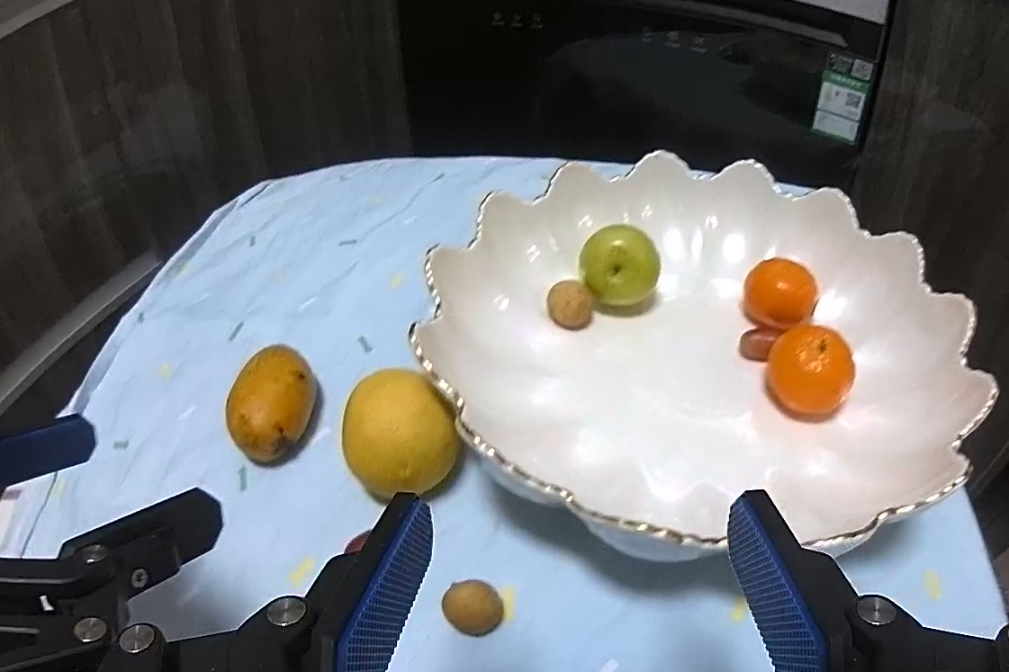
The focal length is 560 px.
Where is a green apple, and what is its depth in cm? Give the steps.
Location: (617, 259)
Edges: (610, 226), (630, 305)
Size in the image = √((630 − 610)² + (305 − 226)²) = 81 px
Physical size ≈ 4.7 cm
Depth = focal length × physical size / size in the image = 560 × 4.7 / 81 = 32.5 cm
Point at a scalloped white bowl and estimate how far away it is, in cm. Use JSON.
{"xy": [633, 422], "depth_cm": 27.2}
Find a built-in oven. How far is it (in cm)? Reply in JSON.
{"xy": [563, 40], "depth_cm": 54.1}
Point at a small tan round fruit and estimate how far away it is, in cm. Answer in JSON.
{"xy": [472, 608], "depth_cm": 19.2}
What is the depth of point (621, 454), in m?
0.256
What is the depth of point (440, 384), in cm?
21.6
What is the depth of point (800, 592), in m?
0.081
